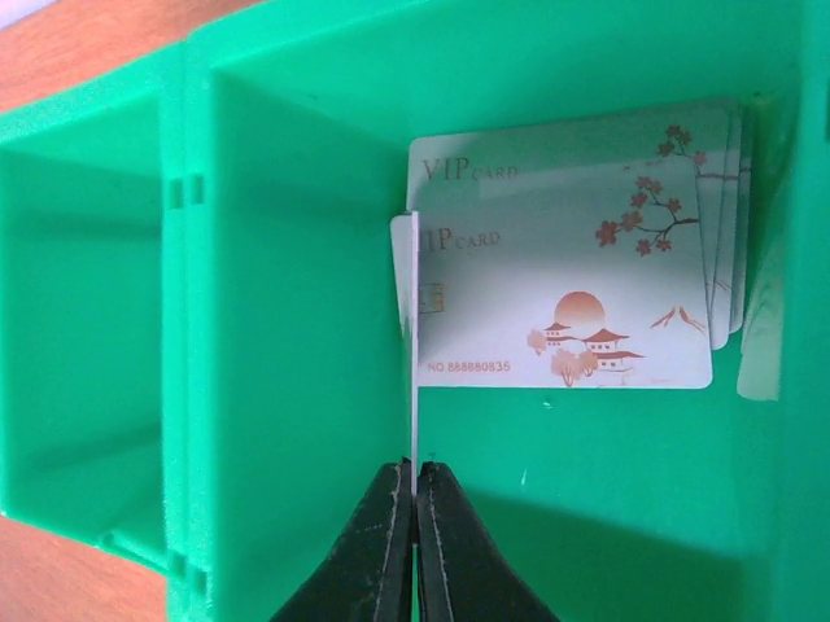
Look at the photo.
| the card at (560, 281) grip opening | 76mm |
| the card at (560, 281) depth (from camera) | 136mm |
